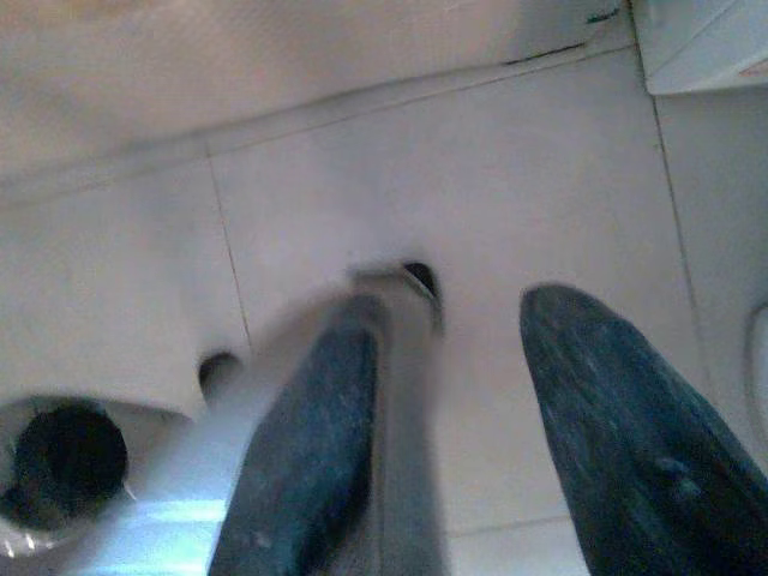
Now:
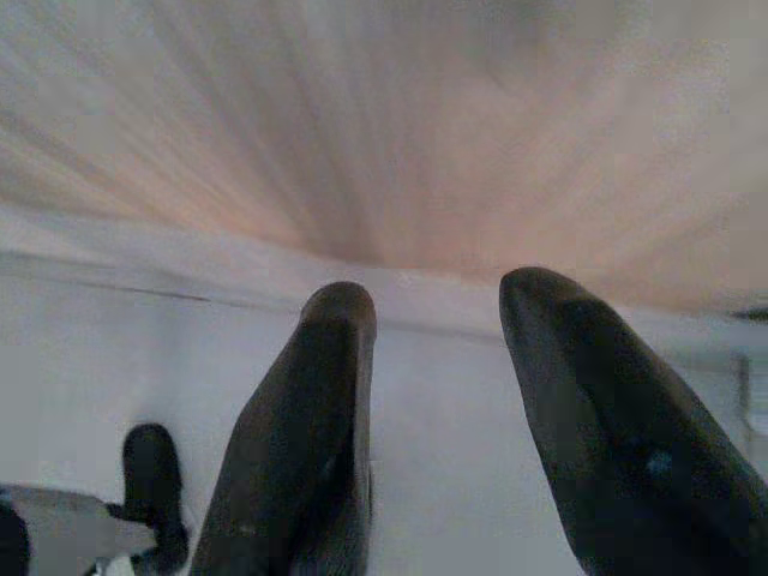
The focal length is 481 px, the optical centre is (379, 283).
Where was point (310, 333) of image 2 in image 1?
on the gripper
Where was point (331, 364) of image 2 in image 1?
on the gripper
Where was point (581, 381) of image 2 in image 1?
on the gripper
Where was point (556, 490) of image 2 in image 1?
on the gripper
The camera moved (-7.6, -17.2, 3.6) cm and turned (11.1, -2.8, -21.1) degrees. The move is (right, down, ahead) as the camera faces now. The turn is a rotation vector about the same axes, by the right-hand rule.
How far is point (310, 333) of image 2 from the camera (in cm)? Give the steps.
Same point in image 1: it moves with the camera, so can't triangulate
Estimated depth ≈ 7.2 cm
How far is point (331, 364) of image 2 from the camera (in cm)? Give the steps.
Same point in image 1: it moves with the camera, so can't triangulate
Estimated depth ≈ 6.6 cm
